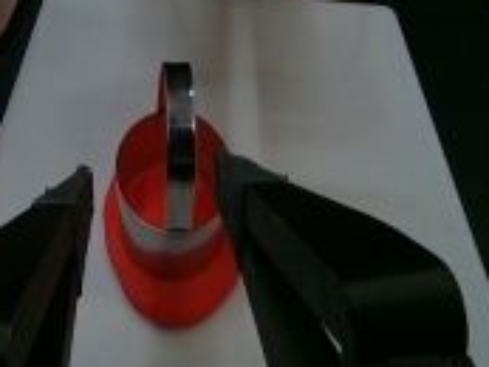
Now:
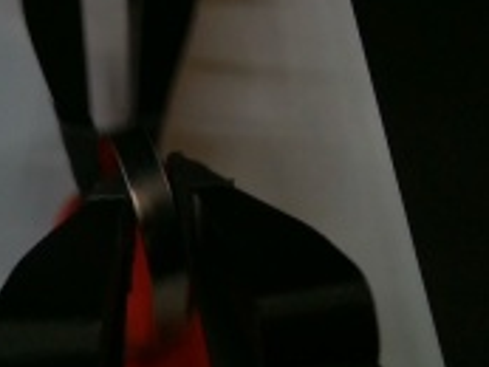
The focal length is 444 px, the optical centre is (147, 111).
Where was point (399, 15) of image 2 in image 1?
[444, 40]
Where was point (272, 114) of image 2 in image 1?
[331, 113]
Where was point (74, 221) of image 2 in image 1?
on the gripper
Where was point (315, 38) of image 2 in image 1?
[367, 55]
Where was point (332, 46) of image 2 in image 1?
[382, 62]
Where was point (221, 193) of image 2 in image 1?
on the gripper
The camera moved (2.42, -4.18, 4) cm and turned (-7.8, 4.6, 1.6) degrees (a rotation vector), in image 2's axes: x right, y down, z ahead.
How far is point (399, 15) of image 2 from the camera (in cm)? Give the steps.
In image 1: (444, 40)
Lens distortion: small, but non-square pixels can throw off triangulation
Estimated depth: about 28.9 cm
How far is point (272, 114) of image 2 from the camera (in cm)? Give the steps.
In image 1: (331, 113)
Lens distortion: small
Corrected for the turn = (331, 113) rotated by (7.8, -4.6, -1.6) degrees = (291, 48)
Disparity in y = 48 - 114 = -66 px
Pixels from centre = 48 - 111 = -63 px
Depth = (focal length * move down - pixels from centre * move ahead) / disparity = (444 * (-4.18) - (-63) * 4) / (-66) = (-1855.92 - (-252)) / (-66) = -1603.92 / (-66) = 24.3 cm
